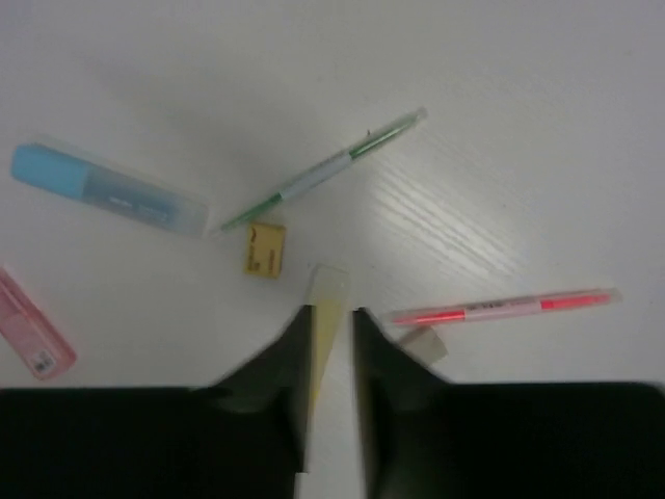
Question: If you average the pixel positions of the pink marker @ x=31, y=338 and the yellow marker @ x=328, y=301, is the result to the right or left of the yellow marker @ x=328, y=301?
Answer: left

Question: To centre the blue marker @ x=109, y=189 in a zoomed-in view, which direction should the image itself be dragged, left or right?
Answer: right

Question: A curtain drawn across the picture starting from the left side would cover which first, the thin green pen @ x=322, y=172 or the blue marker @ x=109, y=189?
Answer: the blue marker

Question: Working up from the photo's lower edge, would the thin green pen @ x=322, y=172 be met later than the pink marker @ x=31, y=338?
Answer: yes

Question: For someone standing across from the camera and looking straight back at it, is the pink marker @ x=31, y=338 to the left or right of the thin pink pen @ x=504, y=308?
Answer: right

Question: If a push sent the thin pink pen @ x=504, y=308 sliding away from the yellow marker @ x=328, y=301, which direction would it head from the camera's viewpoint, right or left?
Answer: right

